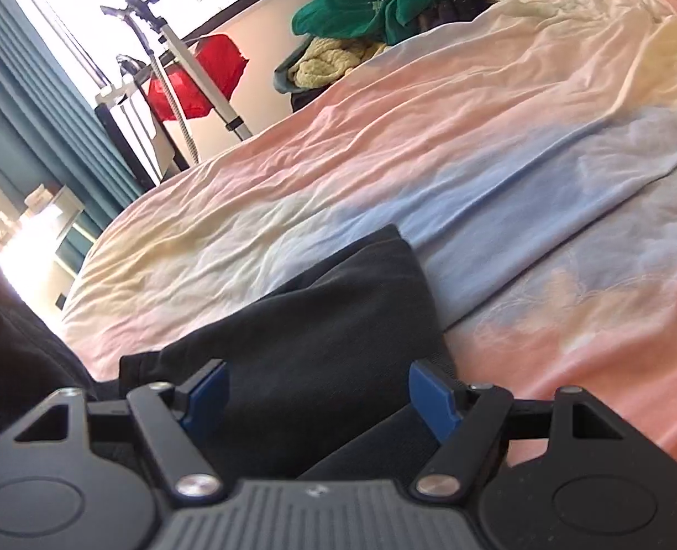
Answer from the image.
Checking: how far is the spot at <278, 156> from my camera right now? 58.8 cm
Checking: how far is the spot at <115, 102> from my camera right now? 102.8 cm
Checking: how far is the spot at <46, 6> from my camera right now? 140.9 cm
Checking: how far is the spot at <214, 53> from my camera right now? 127.3 cm
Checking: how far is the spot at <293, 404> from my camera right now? 23.2 cm
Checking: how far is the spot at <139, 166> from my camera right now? 108.7 cm
